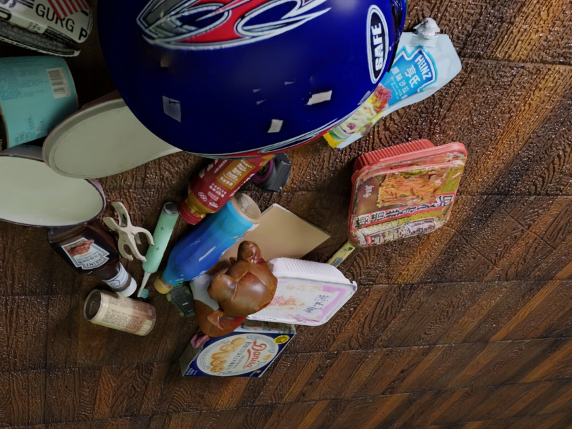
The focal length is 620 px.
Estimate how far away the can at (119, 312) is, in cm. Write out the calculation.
Edge pixels: (84, 303), (155, 323)
True size ~ 12.6 cm
Size in the image = sqrt((155 - 84)**2 + (323 - 303)**2) = 74 px
Distance from the camera = focal length * true size / size in the image = 620 * 12.6 / 74 = 105.6 cm
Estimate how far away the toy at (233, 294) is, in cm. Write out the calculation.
Edge pixels: (191, 343), (277, 279)
True size ~ 17.5 cm
Size in the image = sqrt((277 - 191)**2 + (343 - 279)**2) = 107 px
Distance from the camera = focal length * true size / size in the image = 620 * 17.5 / 107 = 101.4 cm
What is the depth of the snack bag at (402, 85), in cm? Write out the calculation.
Edge pixels: (323, 136), (450, 39)
True size ~ 20.5 cm
Size in the image = sqrt((450 - 323)**2 + (136 - 39)**2) = 160 px
Distance from the camera = focal length * true size / size in the image = 620 * 20.5 / 160 = 79.4 cm
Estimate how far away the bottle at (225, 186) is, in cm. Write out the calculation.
Edge pixels: (193, 224), (265, 155)
True size ~ 13.7 cm
Size in the image = sqrt((265 - 193)**2 + (224 - 155)**2) = 100 px
Distance from the camera = focal length * true size / size in the image = 620 * 13.7 / 100 = 84.9 cm
